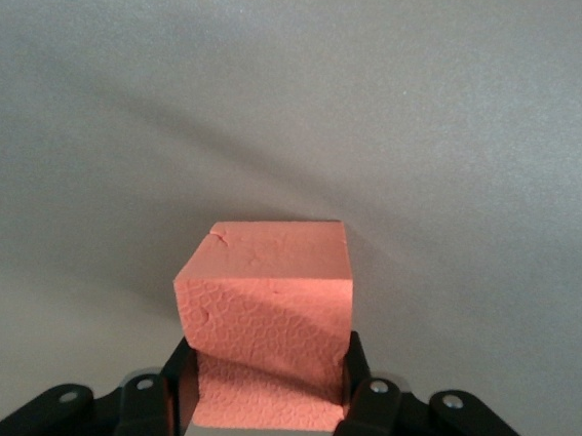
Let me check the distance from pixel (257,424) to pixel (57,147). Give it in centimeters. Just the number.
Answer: 14.7
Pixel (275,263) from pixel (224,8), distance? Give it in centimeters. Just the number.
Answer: 10.4
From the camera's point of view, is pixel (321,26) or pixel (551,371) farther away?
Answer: pixel (551,371)
